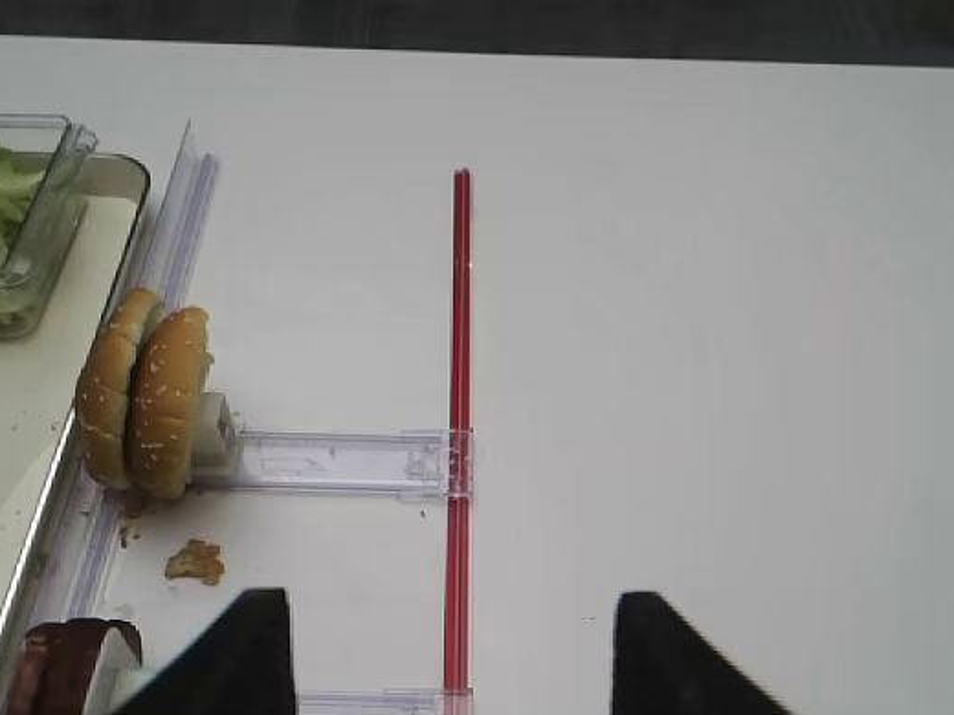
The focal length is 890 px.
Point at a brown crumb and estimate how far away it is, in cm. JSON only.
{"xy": [199, 560], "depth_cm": 41.0}
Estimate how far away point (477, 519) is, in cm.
42.8
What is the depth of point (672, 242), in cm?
55.1
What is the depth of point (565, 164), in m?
0.595
